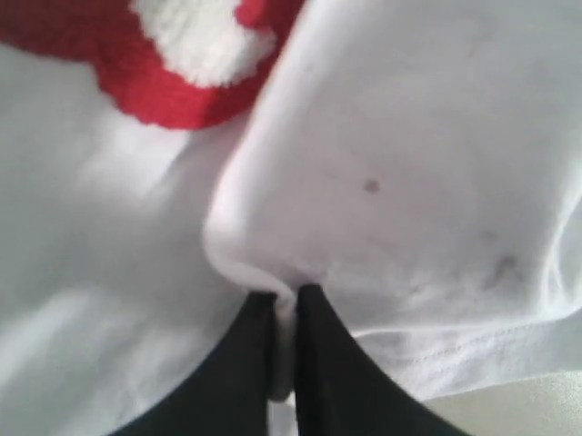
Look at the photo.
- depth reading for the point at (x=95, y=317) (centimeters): 11
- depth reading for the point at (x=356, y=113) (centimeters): 11
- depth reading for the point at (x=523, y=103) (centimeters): 12
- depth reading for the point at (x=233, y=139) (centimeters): 10
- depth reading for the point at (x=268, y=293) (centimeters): 11
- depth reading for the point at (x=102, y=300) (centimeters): 11
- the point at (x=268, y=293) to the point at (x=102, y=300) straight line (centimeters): 4
